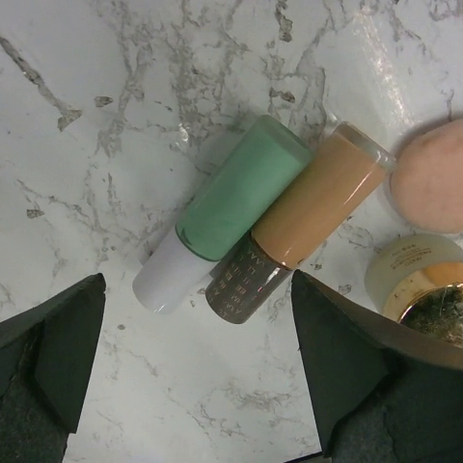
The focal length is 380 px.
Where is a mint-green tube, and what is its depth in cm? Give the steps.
Location: (269, 156)
Edge pixels: (189, 248), (290, 132)
Size in pixels = √((290 − 189)² + (248 − 132)²) = 154 px
Real size ≈ 7.3 cm
Depth = focal length × real size ÷ size in pixels = 380 × 7.3 ÷ 154 = 18.0 cm
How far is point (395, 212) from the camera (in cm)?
20.5
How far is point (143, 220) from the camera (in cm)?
21.8
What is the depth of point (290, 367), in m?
0.26
